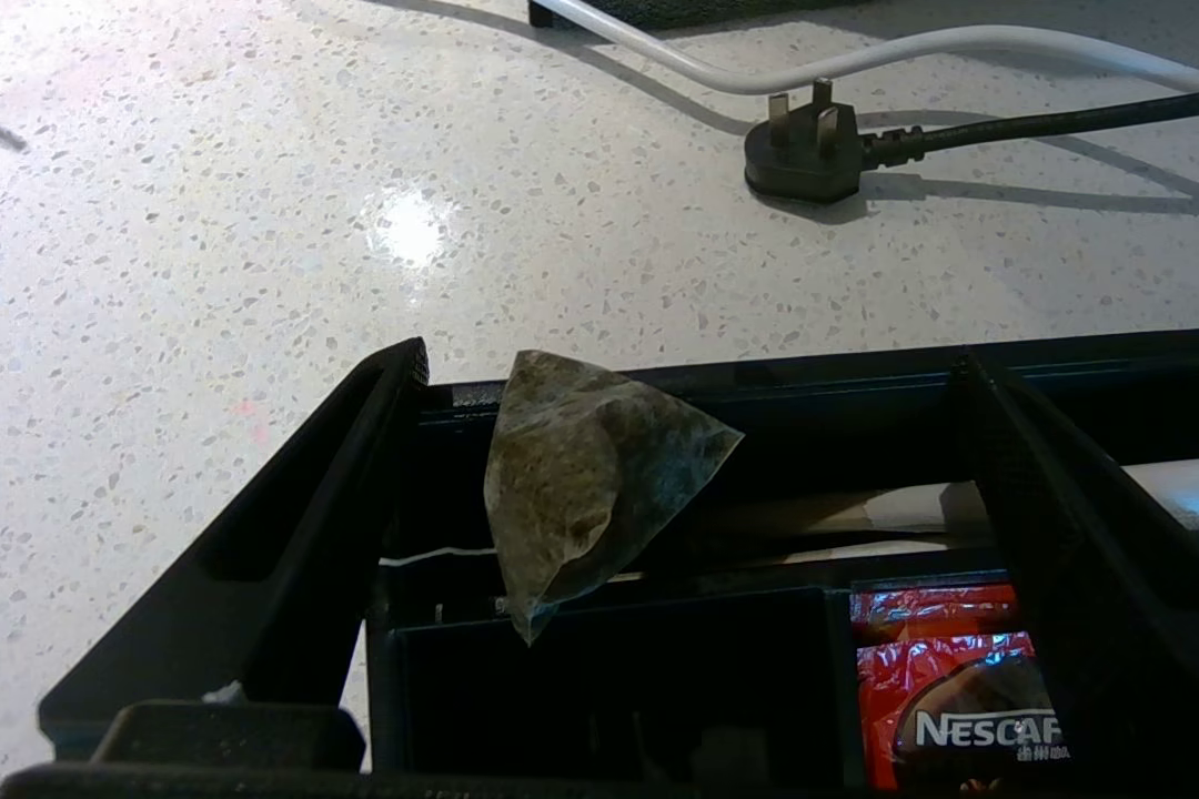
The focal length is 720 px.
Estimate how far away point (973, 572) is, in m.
0.129
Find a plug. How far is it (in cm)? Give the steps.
Position in the image: (800, 145)
Edges: (745, 141), (859, 141)
Size in the image = 859 - 745 = 114 px
True size: about 3.5 cm
Distance from the camera = focal length * true size / size in the image = 720 * 3.5 / 114 = 22.1 cm
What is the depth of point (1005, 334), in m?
0.224
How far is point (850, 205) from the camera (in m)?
0.236
